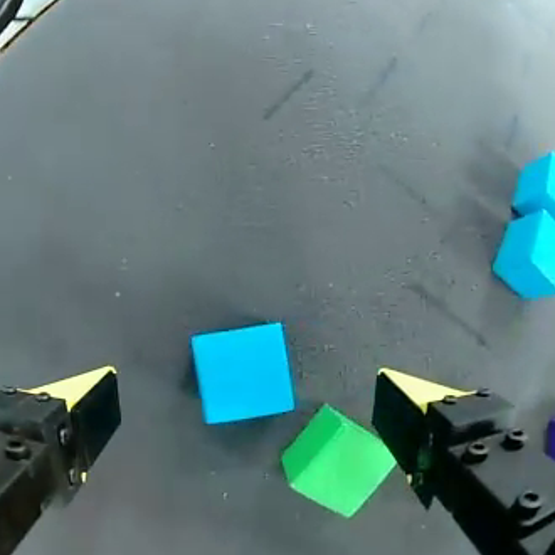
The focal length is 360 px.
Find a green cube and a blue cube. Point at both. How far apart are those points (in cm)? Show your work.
Green cube: at (335, 463), depth ≈ 10.3 cm
Blue cube: at (241, 364), depth ≈ 11.1 cm
Difference in the image plane ≈ 4.9 cm
Depth difference = 11.1 - 10.3 = 0.8 cm
Distance = √(difference in the image plane² + depth difference²) = √(4.9² + 0.8²) = 5.0 cm
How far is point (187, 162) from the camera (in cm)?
15.7
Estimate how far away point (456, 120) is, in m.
0.164
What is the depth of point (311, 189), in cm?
15.4
